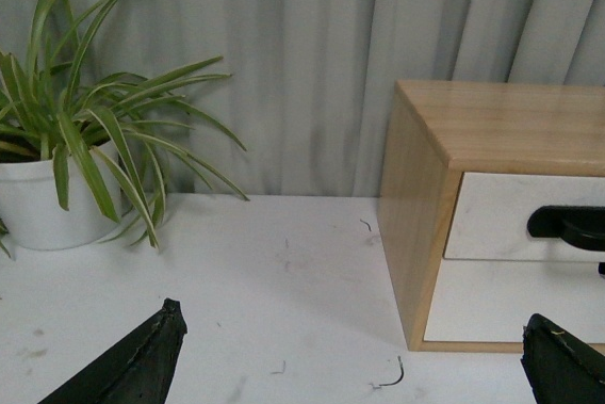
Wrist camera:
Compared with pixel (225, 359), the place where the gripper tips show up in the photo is higher.
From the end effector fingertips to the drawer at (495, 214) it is 275 mm.
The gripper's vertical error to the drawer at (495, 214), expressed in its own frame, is 95 mm down.
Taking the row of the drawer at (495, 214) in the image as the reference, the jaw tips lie below it.
